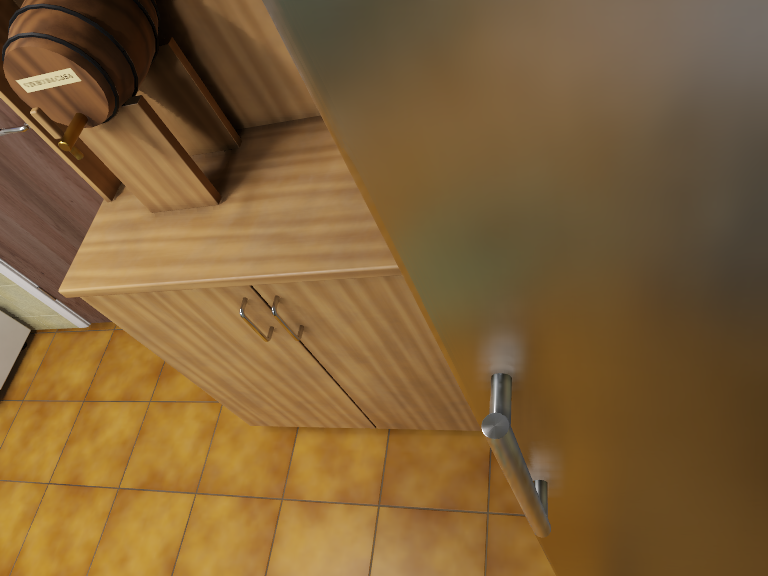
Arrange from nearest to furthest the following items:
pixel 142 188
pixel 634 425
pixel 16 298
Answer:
pixel 634 425 → pixel 142 188 → pixel 16 298

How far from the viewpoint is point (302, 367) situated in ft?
4.915

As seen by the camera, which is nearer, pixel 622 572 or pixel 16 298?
pixel 622 572

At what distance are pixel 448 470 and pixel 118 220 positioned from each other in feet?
3.614

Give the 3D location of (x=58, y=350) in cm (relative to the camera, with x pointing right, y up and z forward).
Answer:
(-136.3, -26.2, 253.3)

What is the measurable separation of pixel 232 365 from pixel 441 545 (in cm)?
74.0

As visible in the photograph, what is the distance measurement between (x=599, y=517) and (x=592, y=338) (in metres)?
0.523

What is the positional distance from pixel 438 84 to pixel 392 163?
5.6 centimetres

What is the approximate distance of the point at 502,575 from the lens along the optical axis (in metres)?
1.545

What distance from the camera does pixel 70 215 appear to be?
6.202ft

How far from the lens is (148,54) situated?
1105mm

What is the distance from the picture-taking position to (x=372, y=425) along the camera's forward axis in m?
1.787

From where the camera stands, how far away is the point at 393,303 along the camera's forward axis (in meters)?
1.177

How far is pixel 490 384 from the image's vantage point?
0.523 metres

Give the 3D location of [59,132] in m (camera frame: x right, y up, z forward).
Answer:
(-0.546, 0.262, 1.017)

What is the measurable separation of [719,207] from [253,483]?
1828 mm

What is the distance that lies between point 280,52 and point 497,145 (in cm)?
105.9

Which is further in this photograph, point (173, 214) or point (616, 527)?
point (173, 214)

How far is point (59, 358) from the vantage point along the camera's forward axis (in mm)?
2505

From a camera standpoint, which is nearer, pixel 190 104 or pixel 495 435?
pixel 495 435

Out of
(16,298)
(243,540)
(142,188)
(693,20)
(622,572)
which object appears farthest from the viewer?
(16,298)

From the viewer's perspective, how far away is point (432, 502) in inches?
67.00

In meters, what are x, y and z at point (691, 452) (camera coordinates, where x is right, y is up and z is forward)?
(0.301, -0.161, 0.593)
